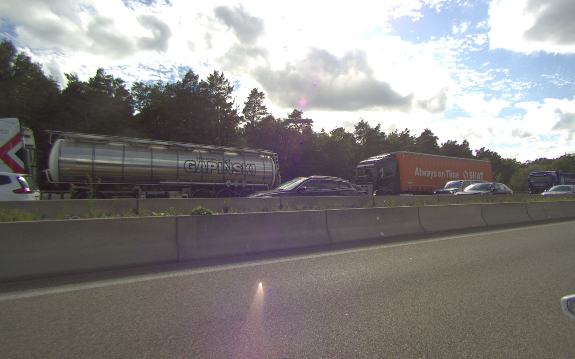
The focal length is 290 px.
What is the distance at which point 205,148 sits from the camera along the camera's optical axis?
690 inches

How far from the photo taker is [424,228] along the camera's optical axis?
8.92 m

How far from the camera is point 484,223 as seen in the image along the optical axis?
10665 mm

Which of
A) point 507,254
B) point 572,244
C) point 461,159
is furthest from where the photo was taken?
point 461,159

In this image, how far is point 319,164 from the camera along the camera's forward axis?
192 feet

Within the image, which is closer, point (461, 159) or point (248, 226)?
point (248, 226)

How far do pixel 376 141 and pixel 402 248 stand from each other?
69.1 meters

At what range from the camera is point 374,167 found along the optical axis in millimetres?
25129

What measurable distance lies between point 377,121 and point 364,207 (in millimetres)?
69907

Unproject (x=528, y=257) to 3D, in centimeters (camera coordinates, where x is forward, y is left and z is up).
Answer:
(607, -491, -151)

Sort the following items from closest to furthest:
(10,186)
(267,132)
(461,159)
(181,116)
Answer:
(10,186)
(461,159)
(181,116)
(267,132)

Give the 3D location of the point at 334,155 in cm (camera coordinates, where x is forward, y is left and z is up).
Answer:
(5898, -899, 506)

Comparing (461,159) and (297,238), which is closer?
(297,238)

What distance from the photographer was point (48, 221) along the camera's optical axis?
4.59m

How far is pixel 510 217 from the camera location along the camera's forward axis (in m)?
11.7

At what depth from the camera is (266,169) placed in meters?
17.9

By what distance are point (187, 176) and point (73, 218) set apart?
11176 millimetres

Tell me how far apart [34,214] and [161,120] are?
5015cm

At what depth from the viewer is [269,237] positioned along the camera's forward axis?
6.45m

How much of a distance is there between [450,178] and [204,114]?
39.6 metres

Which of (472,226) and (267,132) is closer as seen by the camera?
(472,226)

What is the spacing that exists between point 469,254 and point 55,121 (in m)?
56.0

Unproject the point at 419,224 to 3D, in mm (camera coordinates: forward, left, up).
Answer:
(8936, -3924, -1244)
